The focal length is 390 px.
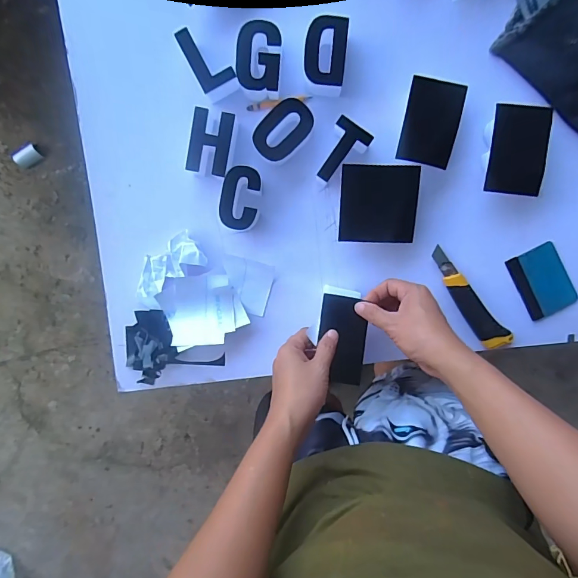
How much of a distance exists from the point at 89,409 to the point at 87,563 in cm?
58.6

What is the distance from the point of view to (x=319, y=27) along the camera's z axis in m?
0.501

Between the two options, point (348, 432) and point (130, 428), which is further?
point (130, 428)

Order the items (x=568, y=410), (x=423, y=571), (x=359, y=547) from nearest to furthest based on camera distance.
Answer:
1. (x=423, y=571)
2. (x=359, y=547)
3. (x=568, y=410)

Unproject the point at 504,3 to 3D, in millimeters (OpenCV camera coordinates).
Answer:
(287, -381, 524)

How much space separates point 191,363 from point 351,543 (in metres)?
0.337

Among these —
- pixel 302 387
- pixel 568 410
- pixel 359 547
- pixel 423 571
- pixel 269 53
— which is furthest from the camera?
pixel 568 410

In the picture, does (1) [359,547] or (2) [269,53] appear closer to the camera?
(1) [359,547]

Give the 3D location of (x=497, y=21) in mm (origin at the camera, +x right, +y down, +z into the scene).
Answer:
(279, -359, 527)

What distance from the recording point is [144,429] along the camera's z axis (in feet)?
4.513

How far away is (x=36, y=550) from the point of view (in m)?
1.407

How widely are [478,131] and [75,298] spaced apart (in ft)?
4.306

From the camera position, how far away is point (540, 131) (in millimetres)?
502

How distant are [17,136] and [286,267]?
1.265m

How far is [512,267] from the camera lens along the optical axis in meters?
0.567

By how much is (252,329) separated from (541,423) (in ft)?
1.202

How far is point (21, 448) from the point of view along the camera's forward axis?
54.54 inches

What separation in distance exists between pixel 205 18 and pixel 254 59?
0.098 metres

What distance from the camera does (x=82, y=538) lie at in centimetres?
141.7

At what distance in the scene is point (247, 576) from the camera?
0.340 meters

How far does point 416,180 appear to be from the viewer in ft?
1.709

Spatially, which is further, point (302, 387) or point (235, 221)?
point (235, 221)

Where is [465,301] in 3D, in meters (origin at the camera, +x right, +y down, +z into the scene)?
(0.255, 0.018, 0.566)
